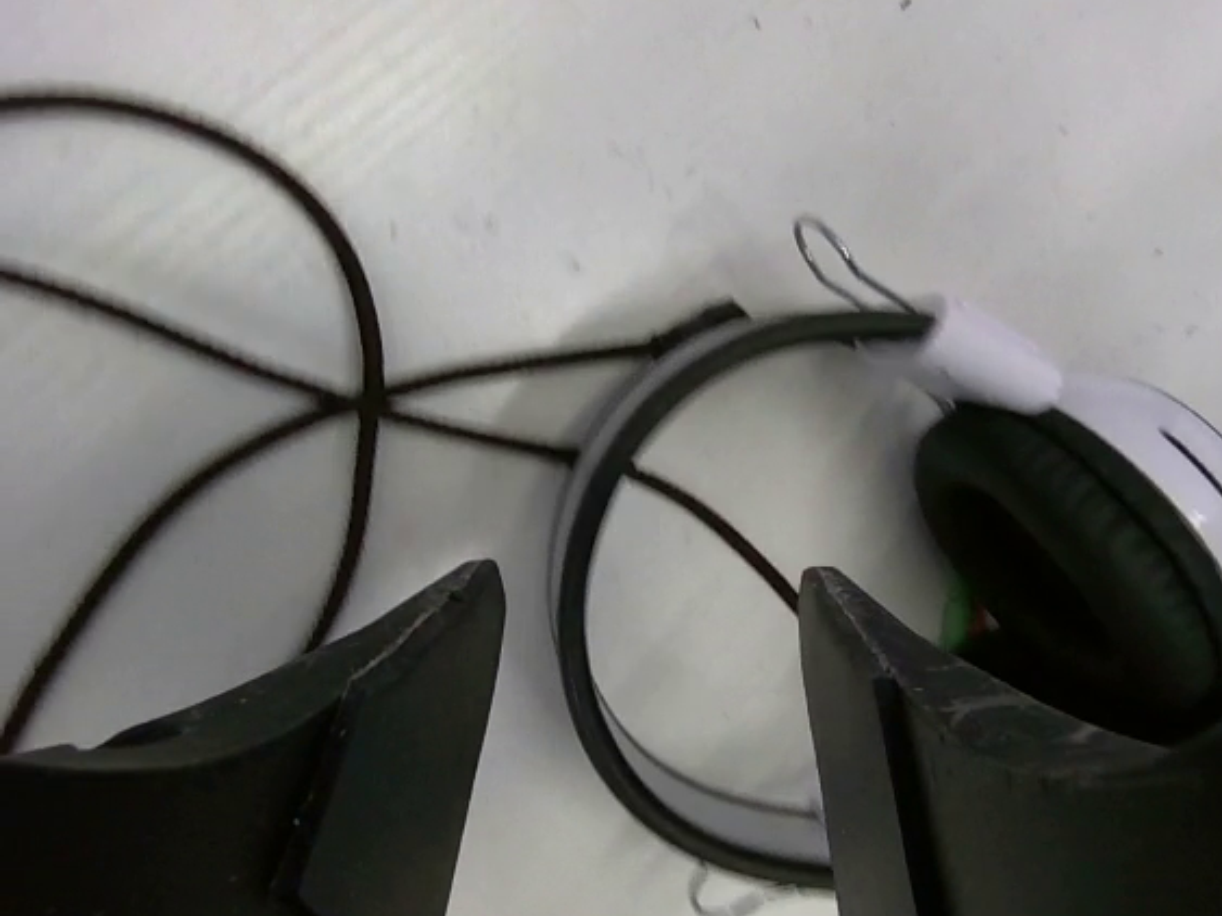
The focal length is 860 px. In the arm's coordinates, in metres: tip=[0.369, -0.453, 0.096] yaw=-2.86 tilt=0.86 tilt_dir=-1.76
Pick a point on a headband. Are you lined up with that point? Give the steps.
Headband: pixel (574, 611)
Spot straight below the gripper: (563, 538)
Offset right in the picture ≈ 0.003 m
Offset up in the picture ≈ -0.016 m
Picture right, in the arm's axes = (cos(yaw), sin(yaw)) = (cos(-2.86), sin(-2.86)) = (-0.961, -0.278)
Picture up, in the arm's axes = (-sin(yaw), cos(yaw)) = (0.278, -0.961)
Move = offset right * picture right + offset up * picture up = 0.003 * (-0.961, -0.278) + (-0.016) * (0.278, -0.961) = (-0.007, 0.015) m
Goal = tip + move = (0.369, -0.453) + (-0.007, 0.015) = (0.362, -0.438) m
Distance to move = sqrt((-0.007)^2 + 0.015^2) = 0.017 m
Lined up (within 0.02 m)? 0.017 < 0.02, so yes
